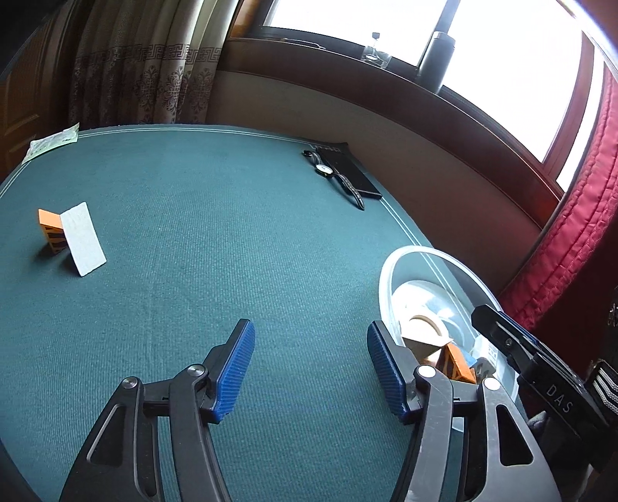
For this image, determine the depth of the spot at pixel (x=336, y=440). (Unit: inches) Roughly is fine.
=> roughly 5 inches
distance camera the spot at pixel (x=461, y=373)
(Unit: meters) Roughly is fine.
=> roughly 0.14 meters
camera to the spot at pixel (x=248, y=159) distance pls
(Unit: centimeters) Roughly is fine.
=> roughly 35 centimeters
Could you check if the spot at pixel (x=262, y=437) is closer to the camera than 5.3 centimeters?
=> no
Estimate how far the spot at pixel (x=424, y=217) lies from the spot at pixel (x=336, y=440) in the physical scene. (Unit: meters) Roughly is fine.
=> roughly 0.59 meters
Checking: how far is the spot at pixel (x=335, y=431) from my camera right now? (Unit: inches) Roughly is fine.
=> roughly 5 inches
